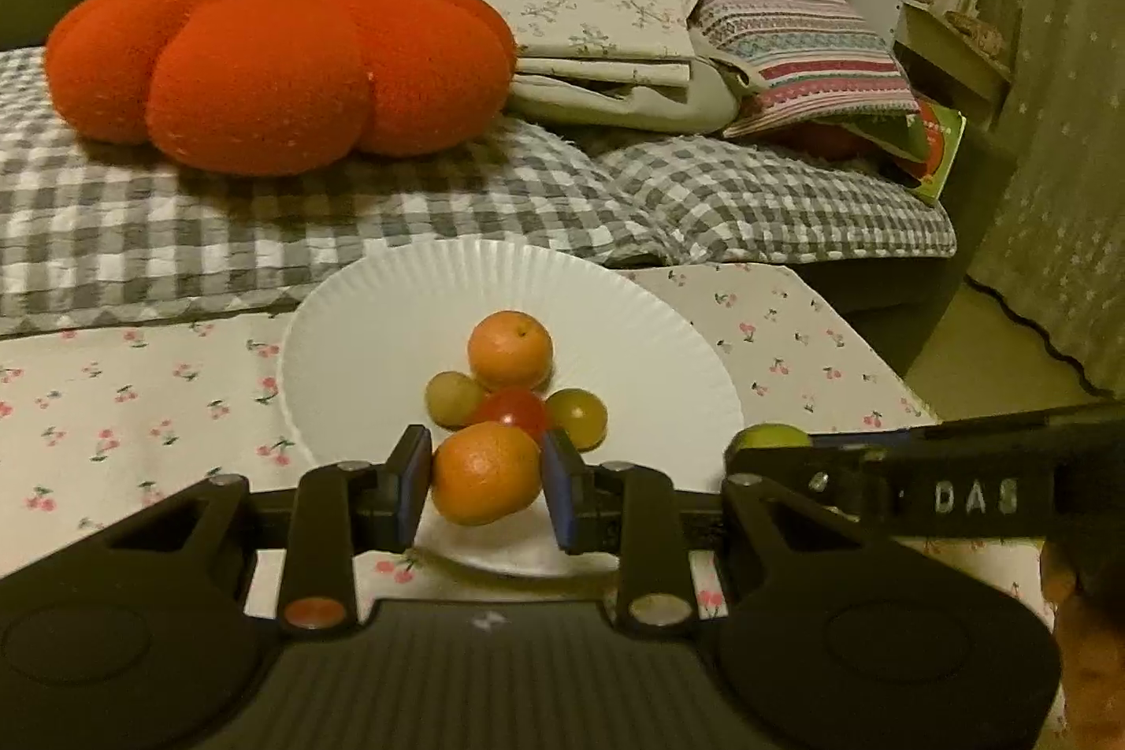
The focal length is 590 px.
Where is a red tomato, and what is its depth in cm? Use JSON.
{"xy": [514, 406], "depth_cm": 24.3}
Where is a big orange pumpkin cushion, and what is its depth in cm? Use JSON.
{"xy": [273, 76], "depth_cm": 27.6}
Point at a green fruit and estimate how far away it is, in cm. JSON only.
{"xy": [575, 410], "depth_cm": 26.0}
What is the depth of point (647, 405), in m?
0.283
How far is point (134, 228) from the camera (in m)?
0.283
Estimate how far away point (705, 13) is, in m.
0.587
